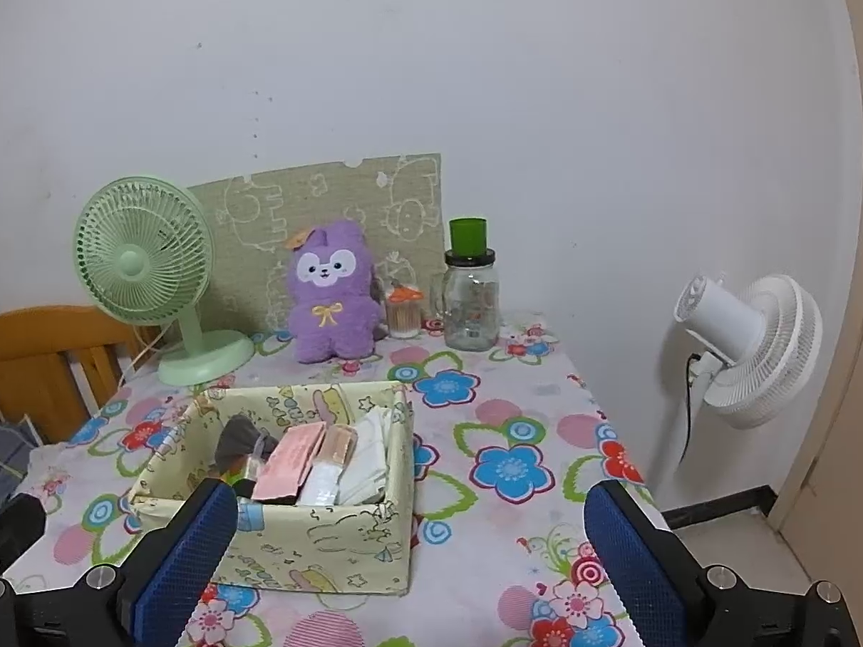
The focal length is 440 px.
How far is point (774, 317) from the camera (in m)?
0.536
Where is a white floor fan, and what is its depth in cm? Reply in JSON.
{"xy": [763, 333], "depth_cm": 54.9}
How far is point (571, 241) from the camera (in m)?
0.700
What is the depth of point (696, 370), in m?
0.636
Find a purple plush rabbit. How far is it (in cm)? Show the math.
Pixel: (336, 314)
Edge pixels: (291, 294), (370, 287)
Size in pixels = √((370 - 291)² + (294 - 287)²) = 79 px
Actual size ≈ 11.9 cm
Depth = focal length · actual size / size in pixels = 440 · 11.9 / 79 = 66.3 cm
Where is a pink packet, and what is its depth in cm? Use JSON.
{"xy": [284, 472], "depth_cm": 31.0}
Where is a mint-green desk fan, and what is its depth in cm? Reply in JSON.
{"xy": [142, 237], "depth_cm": 46.8}
